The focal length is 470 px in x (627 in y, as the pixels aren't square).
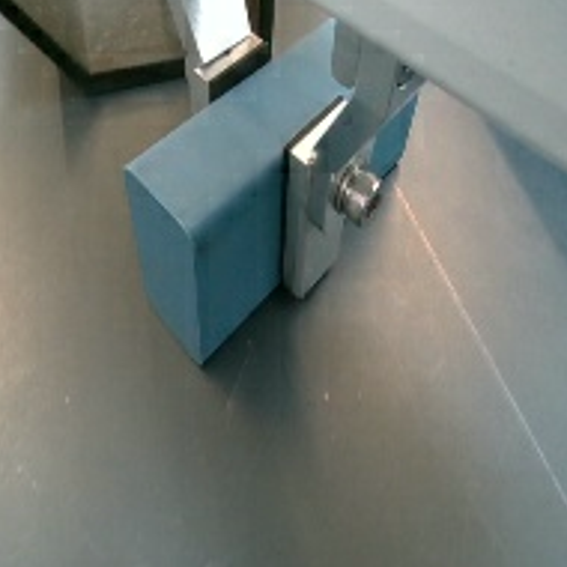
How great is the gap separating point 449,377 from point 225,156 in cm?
7.8

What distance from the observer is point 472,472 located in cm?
12.2

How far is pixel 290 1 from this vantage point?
0.23 metres

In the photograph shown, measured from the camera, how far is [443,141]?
0.617 feet

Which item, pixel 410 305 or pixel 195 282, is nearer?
pixel 195 282

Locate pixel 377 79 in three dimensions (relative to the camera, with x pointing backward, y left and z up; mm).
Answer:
(-105, -20, 33)

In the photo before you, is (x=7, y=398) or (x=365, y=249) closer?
(x=7, y=398)

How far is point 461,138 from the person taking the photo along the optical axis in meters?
0.19

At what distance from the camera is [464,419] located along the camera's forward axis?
12.9cm

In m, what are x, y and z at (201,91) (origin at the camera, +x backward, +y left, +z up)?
(-0.139, 0.024, 0.043)

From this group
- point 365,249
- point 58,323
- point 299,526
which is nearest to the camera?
point 299,526

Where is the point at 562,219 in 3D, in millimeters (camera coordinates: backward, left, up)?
(-172, -98, 17)

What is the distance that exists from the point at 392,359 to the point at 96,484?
0.08 meters

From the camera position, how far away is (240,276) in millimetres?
134

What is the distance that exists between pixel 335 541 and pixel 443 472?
0.105 ft

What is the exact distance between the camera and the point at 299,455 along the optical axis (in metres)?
0.12

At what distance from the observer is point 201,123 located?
12.9cm

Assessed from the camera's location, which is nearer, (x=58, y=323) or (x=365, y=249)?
(x=58, y=323)

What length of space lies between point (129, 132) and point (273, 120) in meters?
0.07

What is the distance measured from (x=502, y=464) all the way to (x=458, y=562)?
0.083 feet

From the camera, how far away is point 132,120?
179mm

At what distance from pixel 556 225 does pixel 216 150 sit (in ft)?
0.40

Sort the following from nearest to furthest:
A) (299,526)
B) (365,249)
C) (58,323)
(299,526)
(58,323)
(365,249)
